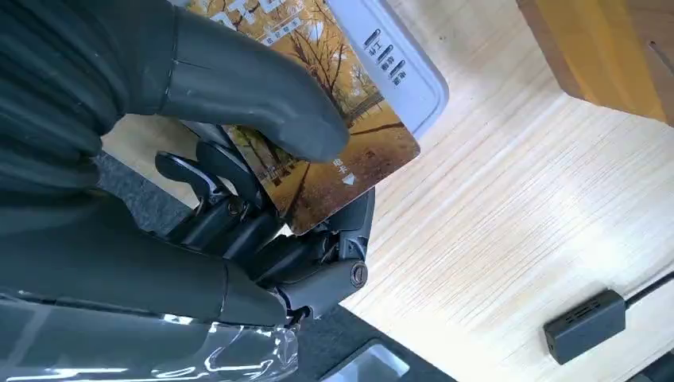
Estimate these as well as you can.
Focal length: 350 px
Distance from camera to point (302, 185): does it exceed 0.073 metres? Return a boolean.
true
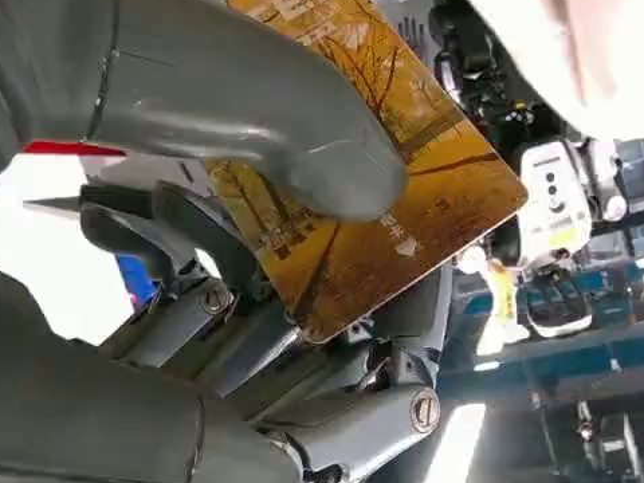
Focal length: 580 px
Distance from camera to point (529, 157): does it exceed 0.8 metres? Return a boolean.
true
